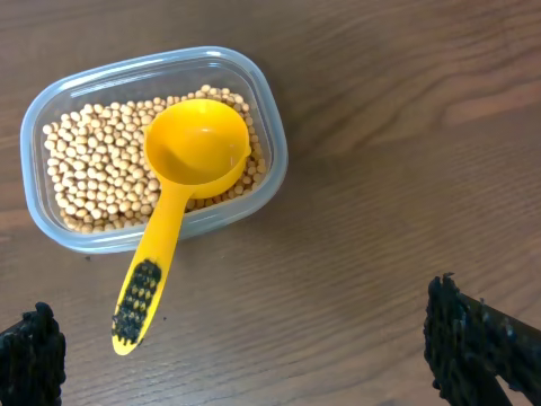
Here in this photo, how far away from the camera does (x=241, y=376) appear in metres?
0.255

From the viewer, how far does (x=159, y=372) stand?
0.820ft

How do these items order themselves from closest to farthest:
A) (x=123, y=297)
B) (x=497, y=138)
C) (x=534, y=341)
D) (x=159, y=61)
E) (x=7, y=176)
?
1. (x=534, y=341)
2. (x=123, y=297)
3. (x=159, y=61)
4. (x=7, y=176)
5. (x=497, y=138)

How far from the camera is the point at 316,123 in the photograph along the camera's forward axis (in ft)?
1.026

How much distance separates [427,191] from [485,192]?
0.046 m

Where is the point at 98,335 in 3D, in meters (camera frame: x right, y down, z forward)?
(-0.124, 0.096, 0.252)

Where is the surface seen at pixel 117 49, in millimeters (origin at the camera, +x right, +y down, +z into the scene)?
(-137, -138, 313)

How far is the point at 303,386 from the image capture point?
258 mm

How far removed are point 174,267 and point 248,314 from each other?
6.5cm

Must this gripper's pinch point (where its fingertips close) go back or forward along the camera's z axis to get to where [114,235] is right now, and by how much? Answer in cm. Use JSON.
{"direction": "forward", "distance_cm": 10.6}

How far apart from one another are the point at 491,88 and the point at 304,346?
273 millimetres

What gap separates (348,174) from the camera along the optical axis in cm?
30.3

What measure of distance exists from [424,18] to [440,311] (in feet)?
1.130

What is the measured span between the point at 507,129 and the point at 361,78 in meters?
0.129

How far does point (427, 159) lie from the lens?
1.028 ft

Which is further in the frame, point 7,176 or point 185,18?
point 185,18

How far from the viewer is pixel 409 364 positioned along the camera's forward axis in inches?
10.57

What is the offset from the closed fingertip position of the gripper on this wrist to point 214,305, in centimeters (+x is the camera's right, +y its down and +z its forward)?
(-3.1, 4.0, 17.2)

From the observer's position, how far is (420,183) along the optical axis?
0.307 metres

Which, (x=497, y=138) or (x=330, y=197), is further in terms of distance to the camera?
(x=497, y=138)

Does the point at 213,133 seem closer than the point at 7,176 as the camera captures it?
Yes

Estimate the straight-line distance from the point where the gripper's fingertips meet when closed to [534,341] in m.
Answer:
0.063

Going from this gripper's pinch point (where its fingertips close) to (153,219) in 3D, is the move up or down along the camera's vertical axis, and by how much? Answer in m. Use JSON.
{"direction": "up", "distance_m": 0.025}

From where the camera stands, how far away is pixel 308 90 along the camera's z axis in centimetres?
32.0

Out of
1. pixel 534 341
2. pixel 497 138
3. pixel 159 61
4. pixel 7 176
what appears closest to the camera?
pixel 534 341

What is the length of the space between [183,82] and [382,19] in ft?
0.688

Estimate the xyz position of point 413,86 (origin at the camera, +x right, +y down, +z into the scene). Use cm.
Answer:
(12.3, -10.2, 33.2)
